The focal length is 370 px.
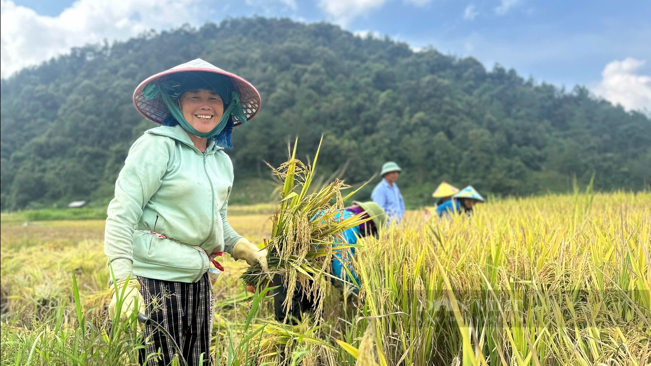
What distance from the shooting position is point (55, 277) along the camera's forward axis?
14.0 ft

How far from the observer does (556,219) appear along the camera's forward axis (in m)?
2.95

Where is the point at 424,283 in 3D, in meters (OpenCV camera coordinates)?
(0.44, 0.45, 1.67)

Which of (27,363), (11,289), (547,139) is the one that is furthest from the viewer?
(547,139)

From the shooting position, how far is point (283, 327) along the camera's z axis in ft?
6.68

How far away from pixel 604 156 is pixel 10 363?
64.6 meters

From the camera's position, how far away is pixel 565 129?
215 ft

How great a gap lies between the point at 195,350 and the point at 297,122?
156ft

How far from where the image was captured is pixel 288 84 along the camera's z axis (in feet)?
185

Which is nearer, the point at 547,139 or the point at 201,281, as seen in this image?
the point at 201,281

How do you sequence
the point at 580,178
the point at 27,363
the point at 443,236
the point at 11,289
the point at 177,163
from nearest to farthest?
the point at 27,363, the point at 177,163, the point at 443,236, the point at 11,289, the point at 580,178

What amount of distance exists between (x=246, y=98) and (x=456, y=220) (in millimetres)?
2124

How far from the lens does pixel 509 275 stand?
1.64 m

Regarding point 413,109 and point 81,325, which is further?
point 413,109

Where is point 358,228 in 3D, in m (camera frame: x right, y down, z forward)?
(0.23, 0.32, 2.63)

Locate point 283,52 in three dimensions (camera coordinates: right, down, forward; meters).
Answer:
(-7.60, -23.85, 68.62)

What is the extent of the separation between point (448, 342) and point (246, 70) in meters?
63.6

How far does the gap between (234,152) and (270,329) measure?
148 feet

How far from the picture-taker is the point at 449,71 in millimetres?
79250

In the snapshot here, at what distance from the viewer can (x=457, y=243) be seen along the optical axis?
2.10 m

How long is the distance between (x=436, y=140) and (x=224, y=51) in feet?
146

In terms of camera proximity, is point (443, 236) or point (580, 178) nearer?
point (443, 236)

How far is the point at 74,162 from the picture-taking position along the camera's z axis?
44062 mm
